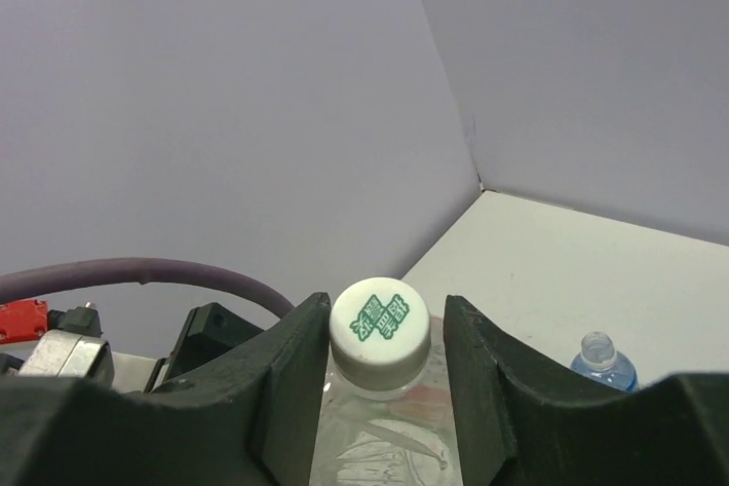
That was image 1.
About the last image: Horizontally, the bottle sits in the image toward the right.
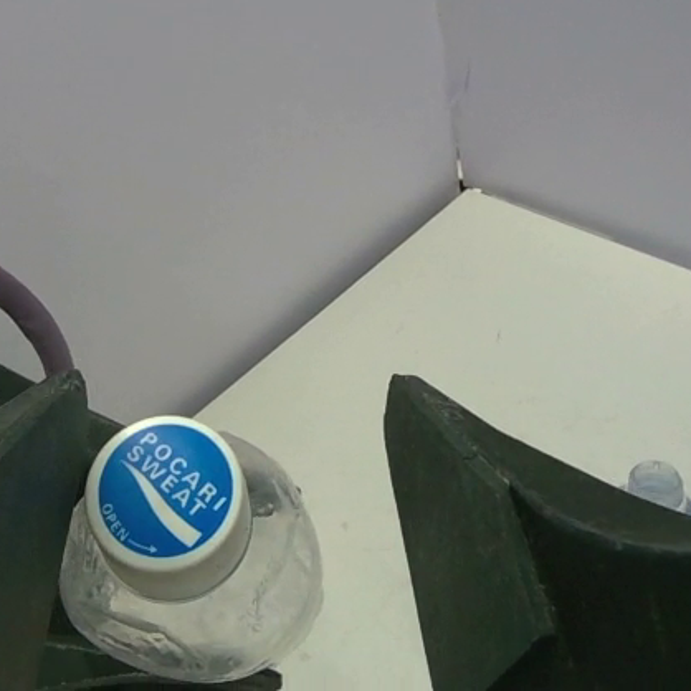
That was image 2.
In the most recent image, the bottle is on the left.
